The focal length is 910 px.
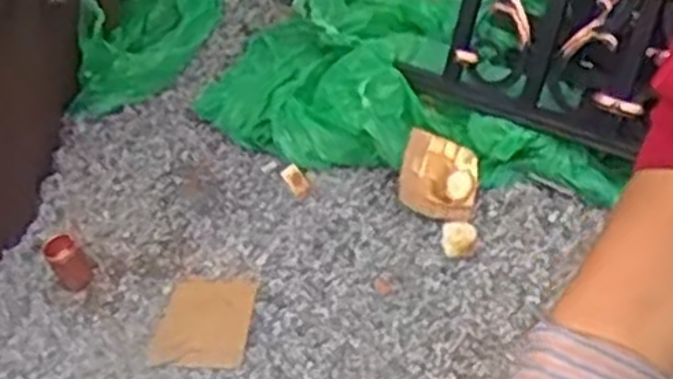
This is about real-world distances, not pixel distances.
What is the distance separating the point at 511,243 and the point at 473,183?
12.4 cm

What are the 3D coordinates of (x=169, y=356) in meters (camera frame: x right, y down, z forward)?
(-0.249, 0.248, 1.342)

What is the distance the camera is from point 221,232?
1.49 metres

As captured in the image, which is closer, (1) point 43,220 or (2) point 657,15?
(2) point 657,15

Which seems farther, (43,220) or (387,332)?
(43,220)

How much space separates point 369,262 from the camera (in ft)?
4.67

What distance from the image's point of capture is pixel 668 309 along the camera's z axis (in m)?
0.38

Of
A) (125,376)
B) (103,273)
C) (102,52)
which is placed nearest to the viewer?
(125,376)

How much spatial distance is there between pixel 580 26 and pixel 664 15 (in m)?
0.14

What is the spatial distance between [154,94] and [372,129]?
47.9 cm

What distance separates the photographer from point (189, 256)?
1460 mm

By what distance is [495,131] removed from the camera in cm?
146.2

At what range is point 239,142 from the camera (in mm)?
1588

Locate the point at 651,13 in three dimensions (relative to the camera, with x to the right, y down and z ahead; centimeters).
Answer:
(46.3, -25.8, 135.9)

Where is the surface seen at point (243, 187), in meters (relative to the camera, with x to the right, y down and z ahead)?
(-0.161, -0.003, 1.561)

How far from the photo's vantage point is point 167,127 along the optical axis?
1.66 metres

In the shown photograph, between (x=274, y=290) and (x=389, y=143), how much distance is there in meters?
0.30

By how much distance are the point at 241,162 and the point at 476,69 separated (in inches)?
16.93

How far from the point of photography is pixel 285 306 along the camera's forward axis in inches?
54.36

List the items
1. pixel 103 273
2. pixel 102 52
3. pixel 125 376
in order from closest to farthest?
pixel 125 376, pixel 103 273, pixel 102 52

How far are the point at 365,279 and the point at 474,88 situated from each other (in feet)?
1.18

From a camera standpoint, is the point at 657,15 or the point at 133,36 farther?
the point at 133,36

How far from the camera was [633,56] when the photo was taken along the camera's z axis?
54.00 inches
